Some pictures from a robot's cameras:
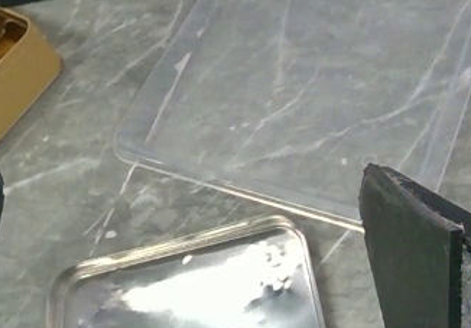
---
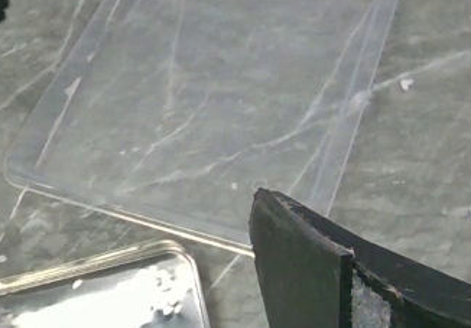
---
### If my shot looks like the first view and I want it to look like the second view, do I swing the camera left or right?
right

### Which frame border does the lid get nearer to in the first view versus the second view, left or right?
right

